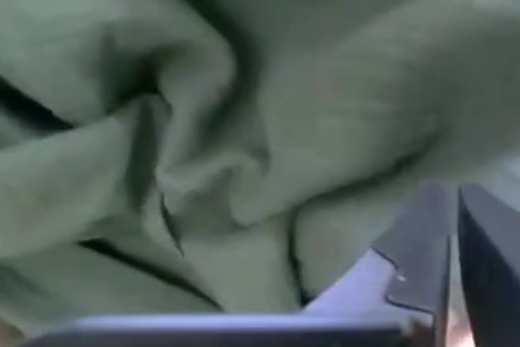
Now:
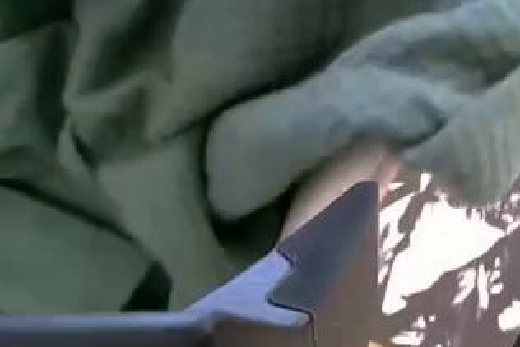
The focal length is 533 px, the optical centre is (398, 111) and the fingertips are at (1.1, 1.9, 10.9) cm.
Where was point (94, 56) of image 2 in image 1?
[187, 133]
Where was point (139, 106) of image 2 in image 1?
[226, 184]
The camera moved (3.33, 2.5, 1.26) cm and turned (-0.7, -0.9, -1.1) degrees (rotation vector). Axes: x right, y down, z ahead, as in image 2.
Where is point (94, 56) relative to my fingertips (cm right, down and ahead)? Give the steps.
Same point in image 1: (187, 133)
Lens distortion: small
With the camera's turn undone = (187, 133) rotated by (0.7, 0.9, 1.1) degrees = (196, 122)
Parallax in x = 196 - 94 = 102 px
Pixels from centre = 196 - 398 = -202 px
Depth = (focal length * move right - pixels from centre * move ahead) / parallax = (533 * 3.33 - (-202) * 1.26) / 102 = (1774.89 - (-254.52)) / 102 = 2029.41 / 102 = 19.9 cm
Right of the camera = (x - centre x) * depth / focal length = (94 - 398) * 19.9 / 533 = -11.4 cm
Down from the camera = (y - centre y) * depth / focal length = (56 - 111) * 19.9 / 533 = -2.1 cm
From the fingertips = (right, down, depth) - fingertips = (-11.4, -2.1, 19.9) - (1.1, 1.9, 10.9) = (-12.5, -4.0, 9.0) cm
Between the fingers? no
